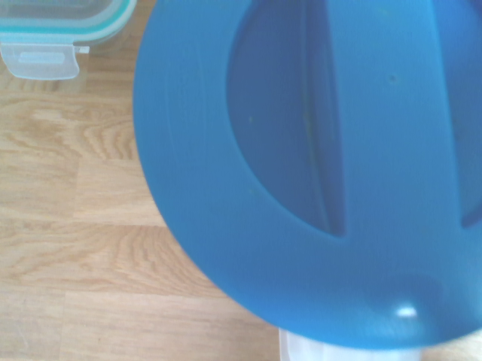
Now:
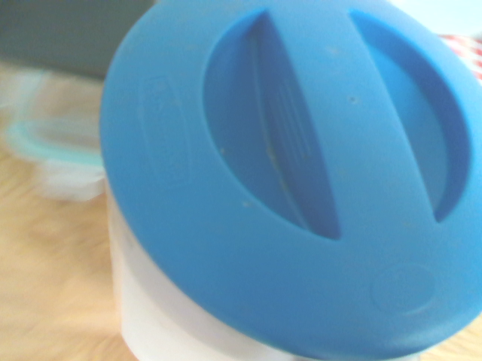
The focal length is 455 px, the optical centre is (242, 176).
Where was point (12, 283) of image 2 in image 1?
[19, 179]
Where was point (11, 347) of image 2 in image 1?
[30, 246]
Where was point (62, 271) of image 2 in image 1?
[71, 162]
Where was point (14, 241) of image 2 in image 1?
[14, 133]
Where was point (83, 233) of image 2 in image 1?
[87, 117]
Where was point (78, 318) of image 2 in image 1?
[95, 211]
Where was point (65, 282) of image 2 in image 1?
[75, 174]
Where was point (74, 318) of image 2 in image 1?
[91, 212]
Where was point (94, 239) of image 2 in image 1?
[100, 123]
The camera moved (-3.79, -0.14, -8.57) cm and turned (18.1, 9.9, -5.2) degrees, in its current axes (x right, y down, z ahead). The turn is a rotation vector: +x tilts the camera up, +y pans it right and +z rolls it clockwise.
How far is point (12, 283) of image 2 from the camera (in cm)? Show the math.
Match in image 1: (19, 179)
Lens distortion: small
With the camera's turn undone = (19, 179) rotated by (-18.1, -9.9, 5.2) degrees = (-110, 309)
Parallax in x = -110 − 12 = -122 px
Pixels from centre = -110 − 242 = -352 px
Depth = (focal length × move right − pixels from centre × move ahead) ÷ parallax = (455 × (-3.79) − (-352) × (-8.57)) ÷ (-122) = (-1724.45 − 3016.64) ÷ (-122) = -4741.09 ÷ (-122) = 38.9 cm
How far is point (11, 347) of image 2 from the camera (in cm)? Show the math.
Match in image 1: (30, 246)
Lens distortion: small
With the camera's turn undone = (30, 246) rotated by (-18.1, -9.9, 5.2) degrees = (-121, 395)
Parallax in x = -121 − 11 = -132 px
Pixels from centre = -121 − 242 = -363 px
Depth = (focal length × move right − pixels from centre × move ahead) ÷ parallax = (455 × (-3.79) − (-363) × (-8.57)) ÷ (-132) = (-1724.45 − 3110.91) ÷ (-132) = -4835.36 ÷ (-132) = 36.6 cm
